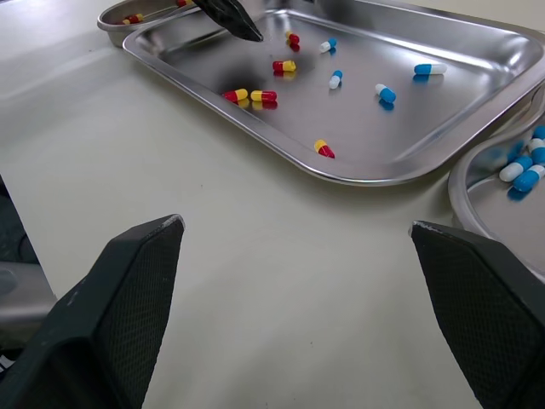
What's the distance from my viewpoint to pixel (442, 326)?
~3.4in
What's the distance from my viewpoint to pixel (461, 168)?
~5.7in
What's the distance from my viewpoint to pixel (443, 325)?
~3.4in
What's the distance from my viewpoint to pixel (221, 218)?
~6.9in
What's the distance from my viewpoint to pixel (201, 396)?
~4.5in
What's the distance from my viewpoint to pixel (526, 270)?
~2.6in
